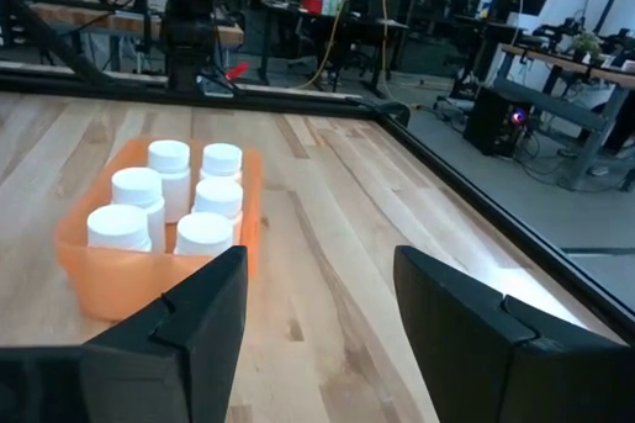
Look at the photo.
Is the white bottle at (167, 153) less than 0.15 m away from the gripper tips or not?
No.
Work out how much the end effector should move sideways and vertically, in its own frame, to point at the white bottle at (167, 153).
114 mm left, 23 mm down.
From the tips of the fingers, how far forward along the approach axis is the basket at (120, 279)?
Roughly 111 mm.
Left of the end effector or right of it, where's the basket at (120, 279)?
Left.
